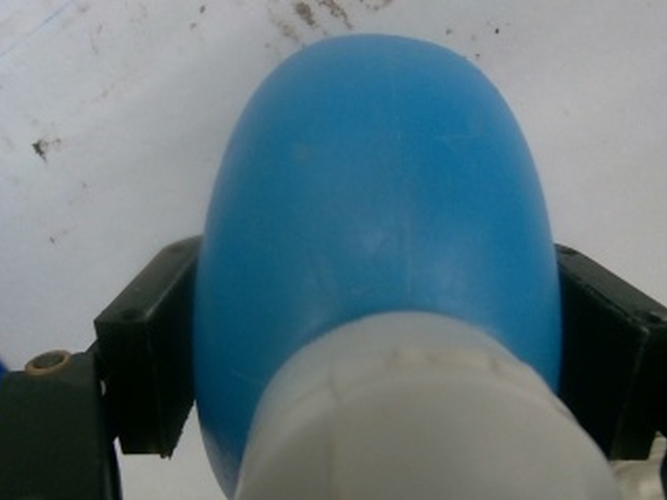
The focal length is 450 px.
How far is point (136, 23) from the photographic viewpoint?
195mm

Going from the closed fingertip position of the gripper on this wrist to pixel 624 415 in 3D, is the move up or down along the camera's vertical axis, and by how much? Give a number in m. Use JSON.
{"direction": "down", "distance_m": 0.020}

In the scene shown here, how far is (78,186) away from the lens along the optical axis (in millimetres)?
209

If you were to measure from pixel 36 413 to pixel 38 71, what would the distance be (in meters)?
0.195

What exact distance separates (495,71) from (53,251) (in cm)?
22.5

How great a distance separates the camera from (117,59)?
0.197m

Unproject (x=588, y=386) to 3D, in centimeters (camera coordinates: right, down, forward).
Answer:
(4.6, 2.5, 8.3)

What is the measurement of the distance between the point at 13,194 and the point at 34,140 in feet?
0.092

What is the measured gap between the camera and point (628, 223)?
22.9cm

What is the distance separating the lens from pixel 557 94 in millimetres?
212

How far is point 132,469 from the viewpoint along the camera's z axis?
9.57 inches

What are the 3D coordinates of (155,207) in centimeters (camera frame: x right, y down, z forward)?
(-8.5, -2.0, 21.3)

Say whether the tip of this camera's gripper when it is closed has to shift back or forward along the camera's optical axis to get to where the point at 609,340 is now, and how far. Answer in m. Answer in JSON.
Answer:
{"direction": "back", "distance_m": 0.037}

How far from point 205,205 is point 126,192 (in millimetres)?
37

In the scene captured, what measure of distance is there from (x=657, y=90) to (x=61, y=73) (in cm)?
27.4

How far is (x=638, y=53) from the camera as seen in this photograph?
0.210 m

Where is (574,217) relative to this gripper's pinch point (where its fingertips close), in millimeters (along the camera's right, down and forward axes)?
(113, -24, 113)

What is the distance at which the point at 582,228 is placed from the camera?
8.97 inches

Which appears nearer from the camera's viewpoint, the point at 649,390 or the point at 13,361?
the point at 649,390

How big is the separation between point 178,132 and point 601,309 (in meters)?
0.185

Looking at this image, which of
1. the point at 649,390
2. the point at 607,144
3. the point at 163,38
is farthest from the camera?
the point at 607,144

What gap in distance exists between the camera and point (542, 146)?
0.218m

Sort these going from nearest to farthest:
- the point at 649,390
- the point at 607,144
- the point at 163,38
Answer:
1. the point at 649,390
2. the point at 163,38
3. the point at 607,144

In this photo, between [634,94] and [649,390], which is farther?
[634,94]

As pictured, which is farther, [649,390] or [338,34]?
[338,34]

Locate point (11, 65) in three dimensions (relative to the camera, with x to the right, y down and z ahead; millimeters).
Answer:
(-143, -82, 195)

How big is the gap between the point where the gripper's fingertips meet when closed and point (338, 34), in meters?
0.135
